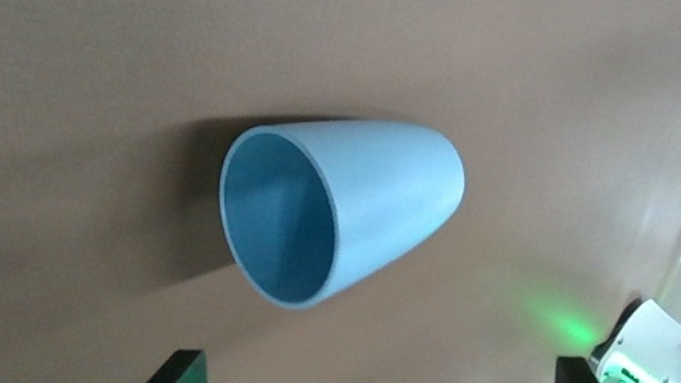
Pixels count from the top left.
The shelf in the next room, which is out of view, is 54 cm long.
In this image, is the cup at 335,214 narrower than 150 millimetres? Yes
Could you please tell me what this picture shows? A light blue cup lies on its side on a plain brownish surface, with parts of a gripper and a green glow near the bottom edge.
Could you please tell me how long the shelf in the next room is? It is 54 cm long.
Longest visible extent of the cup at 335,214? 115 millimetres
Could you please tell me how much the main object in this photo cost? Sorry, the photo can't show its price.
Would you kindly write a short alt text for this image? Light blue cup lying on its side on a brownish surface.
